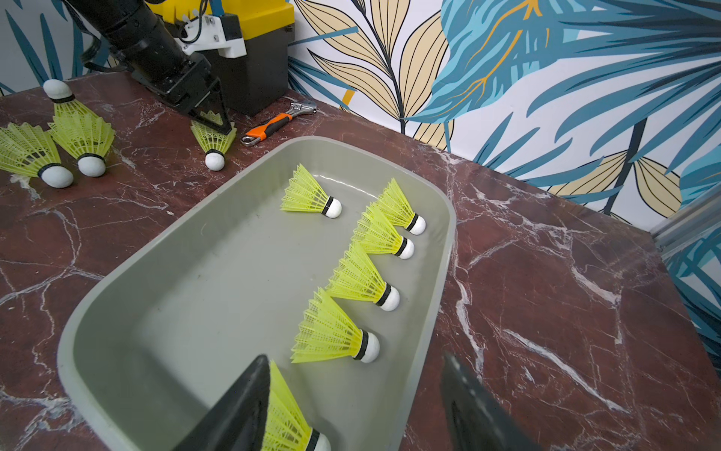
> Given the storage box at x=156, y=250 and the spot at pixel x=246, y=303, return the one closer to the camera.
the storage box at x=156, y=250
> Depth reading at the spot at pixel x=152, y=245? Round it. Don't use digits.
twenty-three centimetres
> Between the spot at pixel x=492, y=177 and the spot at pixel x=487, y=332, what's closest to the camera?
the spot at pixel x=487, y=332
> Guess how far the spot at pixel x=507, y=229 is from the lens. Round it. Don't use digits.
forty-one centimetres
